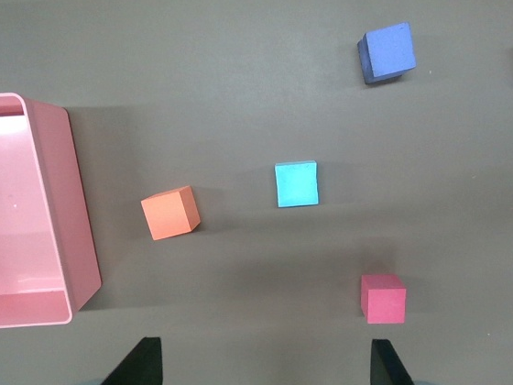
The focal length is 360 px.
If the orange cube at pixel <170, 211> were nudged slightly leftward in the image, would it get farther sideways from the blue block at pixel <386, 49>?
yes
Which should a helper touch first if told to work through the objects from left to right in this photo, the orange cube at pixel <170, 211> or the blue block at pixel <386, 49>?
the orange cube
